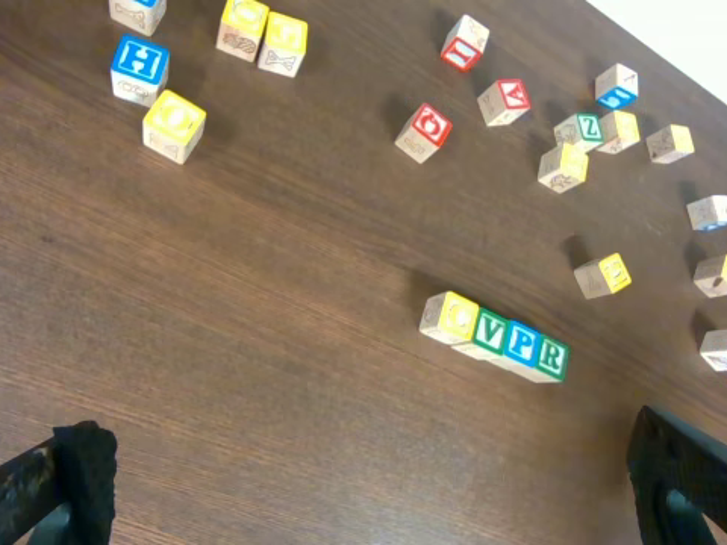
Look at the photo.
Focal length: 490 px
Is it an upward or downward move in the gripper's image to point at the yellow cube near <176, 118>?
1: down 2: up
2
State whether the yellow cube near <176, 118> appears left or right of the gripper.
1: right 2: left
2
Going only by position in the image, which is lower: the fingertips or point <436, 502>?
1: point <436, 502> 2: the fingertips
1
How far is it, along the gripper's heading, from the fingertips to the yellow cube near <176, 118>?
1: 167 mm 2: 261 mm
2
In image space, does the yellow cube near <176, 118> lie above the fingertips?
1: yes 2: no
1
